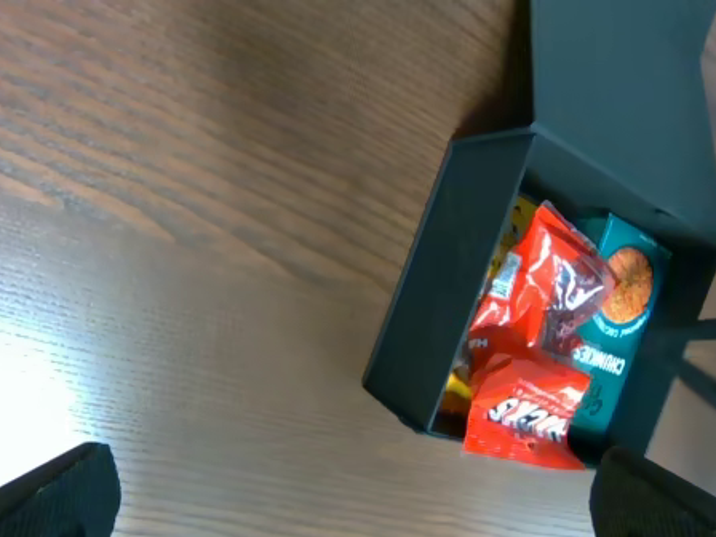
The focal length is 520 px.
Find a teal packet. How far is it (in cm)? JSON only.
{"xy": [611, 333], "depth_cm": 38.3}
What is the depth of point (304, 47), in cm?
31.1
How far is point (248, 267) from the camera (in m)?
0.320
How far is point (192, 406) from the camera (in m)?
0.321
